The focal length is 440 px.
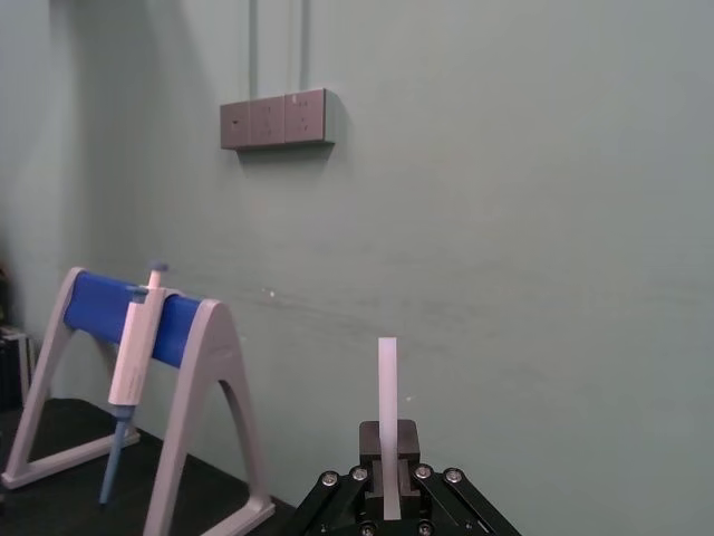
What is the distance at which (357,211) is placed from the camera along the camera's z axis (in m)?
0.763

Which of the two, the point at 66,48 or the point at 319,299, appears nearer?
the point at 319,299

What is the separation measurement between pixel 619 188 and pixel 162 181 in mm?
949

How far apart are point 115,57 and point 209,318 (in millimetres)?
1028

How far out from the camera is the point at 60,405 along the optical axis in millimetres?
765

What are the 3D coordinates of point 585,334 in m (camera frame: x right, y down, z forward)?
(0.301, 0.080, 0.589)

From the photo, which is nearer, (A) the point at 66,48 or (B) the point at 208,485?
(B) the point at 208,485

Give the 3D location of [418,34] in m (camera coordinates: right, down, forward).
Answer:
(0.089, -0.374, 0.678)

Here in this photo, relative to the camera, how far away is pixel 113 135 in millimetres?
1142

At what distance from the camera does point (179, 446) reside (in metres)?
0.405

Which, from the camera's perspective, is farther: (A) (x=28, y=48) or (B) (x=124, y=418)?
(A) (x=28, y=48)

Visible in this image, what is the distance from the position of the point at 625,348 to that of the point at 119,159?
1194 mm

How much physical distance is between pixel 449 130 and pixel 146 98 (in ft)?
2.576

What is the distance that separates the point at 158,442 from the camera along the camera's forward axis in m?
0.671

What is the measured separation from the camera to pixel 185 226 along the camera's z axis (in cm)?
101.4

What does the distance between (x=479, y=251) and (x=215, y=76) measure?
67.0cm

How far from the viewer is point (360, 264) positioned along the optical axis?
2.524 ft

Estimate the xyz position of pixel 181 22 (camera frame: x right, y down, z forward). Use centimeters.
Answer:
(-39.8, -55.9, 96.3)

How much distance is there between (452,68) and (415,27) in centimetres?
9.6

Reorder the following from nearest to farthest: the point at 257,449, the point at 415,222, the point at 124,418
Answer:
the point at 124,418
the point at 257,449
the point at 415,222

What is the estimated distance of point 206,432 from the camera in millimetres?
1029

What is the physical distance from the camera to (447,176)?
2.208 feet

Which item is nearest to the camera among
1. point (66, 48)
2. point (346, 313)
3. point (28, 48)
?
point (346, 313)
